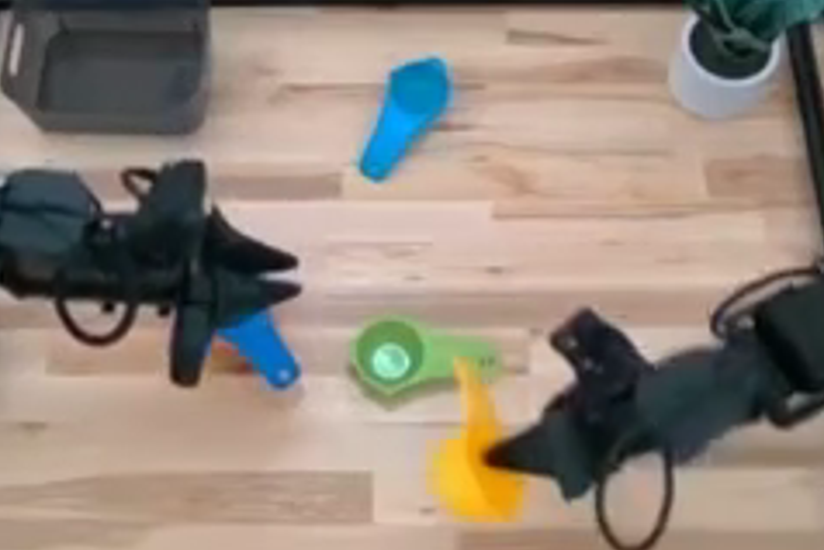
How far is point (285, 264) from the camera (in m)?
0.86
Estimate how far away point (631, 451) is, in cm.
78.5
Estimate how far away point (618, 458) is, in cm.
78.5
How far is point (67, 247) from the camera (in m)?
0.72
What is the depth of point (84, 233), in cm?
72.3
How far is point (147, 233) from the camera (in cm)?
77.6
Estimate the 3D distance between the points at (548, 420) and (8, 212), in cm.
38.1
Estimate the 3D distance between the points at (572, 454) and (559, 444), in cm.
1.1
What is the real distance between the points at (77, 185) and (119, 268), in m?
0.09
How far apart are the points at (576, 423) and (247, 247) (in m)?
0.28
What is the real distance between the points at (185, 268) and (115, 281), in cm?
5.5
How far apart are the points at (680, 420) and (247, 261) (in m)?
0.35
